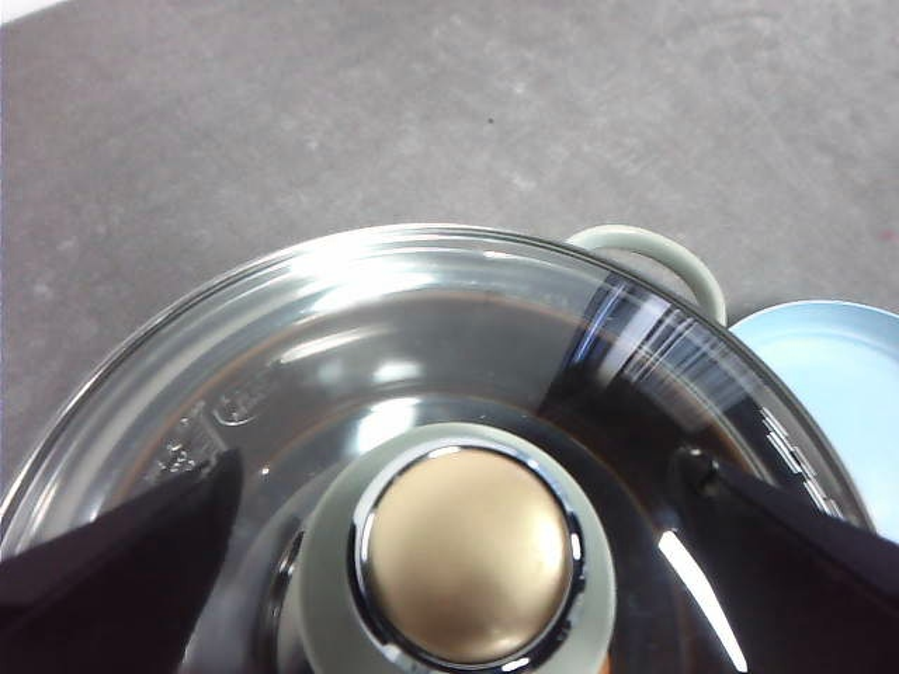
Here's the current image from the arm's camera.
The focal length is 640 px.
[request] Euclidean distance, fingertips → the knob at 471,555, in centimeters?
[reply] 1.8 cm in a straight line.
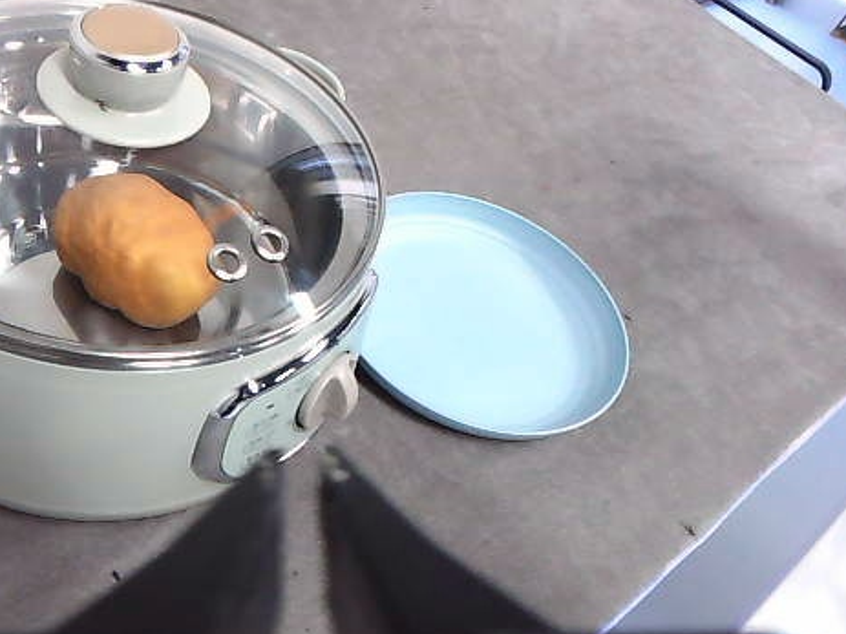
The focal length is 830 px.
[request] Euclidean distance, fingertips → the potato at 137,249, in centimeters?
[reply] 26.3 cm in a straight line.
